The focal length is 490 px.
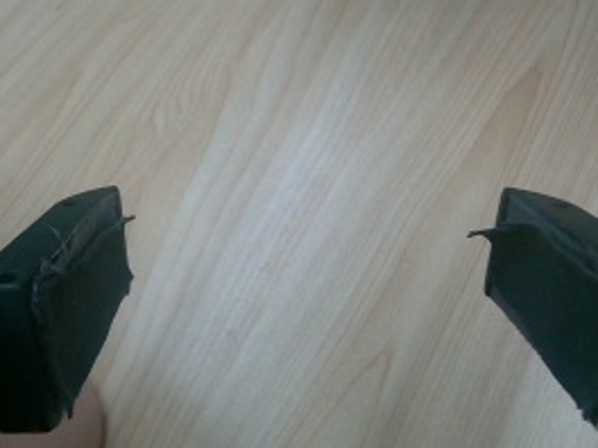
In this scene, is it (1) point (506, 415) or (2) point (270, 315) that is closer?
(1) point (506, 415)

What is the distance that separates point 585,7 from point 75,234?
9.84 inches

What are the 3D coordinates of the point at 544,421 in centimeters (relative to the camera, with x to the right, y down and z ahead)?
(7.7, 6.3, 15.9)

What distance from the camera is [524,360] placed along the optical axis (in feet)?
0.551

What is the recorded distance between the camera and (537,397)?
0.532 ft

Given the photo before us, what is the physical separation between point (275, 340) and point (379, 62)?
144 mm

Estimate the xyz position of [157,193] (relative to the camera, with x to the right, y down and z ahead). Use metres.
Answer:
(-0.068, -0.015, 0.233)

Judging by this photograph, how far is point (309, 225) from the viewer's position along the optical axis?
0.682ft

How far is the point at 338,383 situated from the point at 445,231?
71 millimetres

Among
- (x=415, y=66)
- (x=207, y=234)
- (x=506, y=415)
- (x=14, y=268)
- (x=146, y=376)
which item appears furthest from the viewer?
(x=415, y=66)

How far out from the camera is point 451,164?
208 mm

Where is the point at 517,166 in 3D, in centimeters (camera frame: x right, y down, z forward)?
(8.7, -2.3, 20.2)

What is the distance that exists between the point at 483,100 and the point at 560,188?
5.2 centimetres

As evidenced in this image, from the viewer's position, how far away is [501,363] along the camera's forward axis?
16.9 cm

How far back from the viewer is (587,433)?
15.5 centimetres

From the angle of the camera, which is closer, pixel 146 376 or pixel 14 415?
pixel 14 415

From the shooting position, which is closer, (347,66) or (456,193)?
(456,193)

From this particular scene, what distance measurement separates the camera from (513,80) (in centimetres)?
22.3

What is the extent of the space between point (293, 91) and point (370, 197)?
0.074 metres

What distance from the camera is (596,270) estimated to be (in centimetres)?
7.6

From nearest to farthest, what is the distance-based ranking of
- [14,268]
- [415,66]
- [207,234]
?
[14,268]
[207,234]
[415,66]

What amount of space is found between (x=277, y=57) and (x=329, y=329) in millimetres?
149

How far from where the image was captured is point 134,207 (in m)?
0.231
